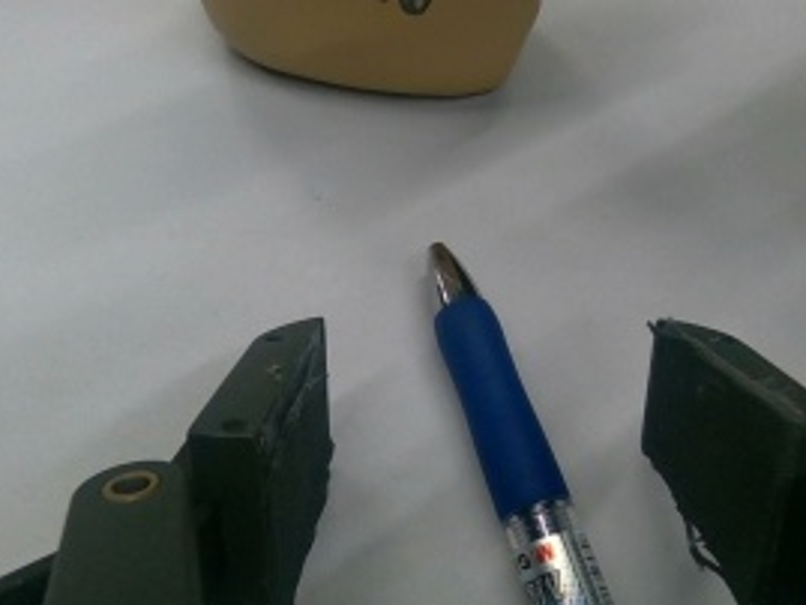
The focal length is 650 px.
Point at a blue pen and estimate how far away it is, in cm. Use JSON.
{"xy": [555, 567], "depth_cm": 9.6}
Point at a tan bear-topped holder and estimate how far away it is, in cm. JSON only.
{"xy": [385, 46], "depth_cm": 13.9}
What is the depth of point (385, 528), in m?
0.104
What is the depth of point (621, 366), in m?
0.125
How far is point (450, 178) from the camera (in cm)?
14.7
